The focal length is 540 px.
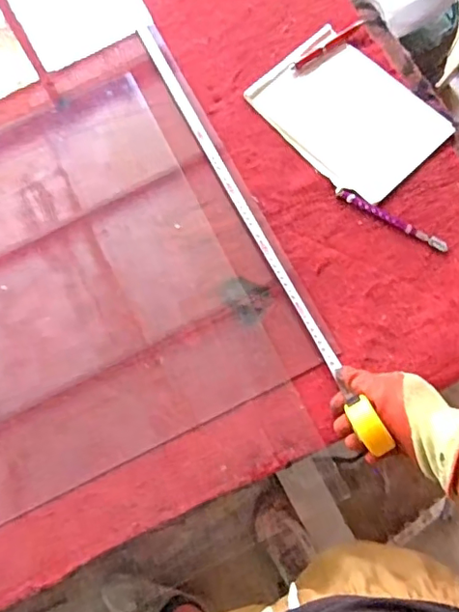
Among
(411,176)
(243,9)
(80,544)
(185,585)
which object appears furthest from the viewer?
(185,585)

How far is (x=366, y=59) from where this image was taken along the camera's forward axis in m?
0.83

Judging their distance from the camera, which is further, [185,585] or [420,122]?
[185,585]

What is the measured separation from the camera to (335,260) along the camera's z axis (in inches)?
28.83

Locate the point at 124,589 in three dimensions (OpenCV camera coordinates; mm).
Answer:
(-256, 691, 1329)

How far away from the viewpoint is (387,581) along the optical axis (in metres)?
0.62

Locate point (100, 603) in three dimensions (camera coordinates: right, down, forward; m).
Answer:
(-0.318, 0.733, 1.344)

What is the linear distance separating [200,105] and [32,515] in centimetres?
60.6

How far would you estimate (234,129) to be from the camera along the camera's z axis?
810mm

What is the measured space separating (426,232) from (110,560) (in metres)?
1.10

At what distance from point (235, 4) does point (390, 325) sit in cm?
57.3

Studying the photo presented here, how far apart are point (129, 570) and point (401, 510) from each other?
2.328 feet

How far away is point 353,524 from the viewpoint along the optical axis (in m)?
1.42

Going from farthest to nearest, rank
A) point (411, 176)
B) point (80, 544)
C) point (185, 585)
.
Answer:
point (185, 585)
point (411, 176)
point (80, 544)

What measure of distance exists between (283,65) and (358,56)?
0.12 meters

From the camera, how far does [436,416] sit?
22.60 inches

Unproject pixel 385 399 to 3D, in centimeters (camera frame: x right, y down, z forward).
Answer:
(17.1, 10.3, 59.2)

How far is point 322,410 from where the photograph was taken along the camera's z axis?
676 millimetres

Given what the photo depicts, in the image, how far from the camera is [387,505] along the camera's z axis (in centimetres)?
141.9

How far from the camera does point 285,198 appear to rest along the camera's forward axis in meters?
0.77

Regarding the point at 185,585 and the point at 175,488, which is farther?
the point at 185,585

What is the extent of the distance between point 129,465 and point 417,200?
52.8 cm
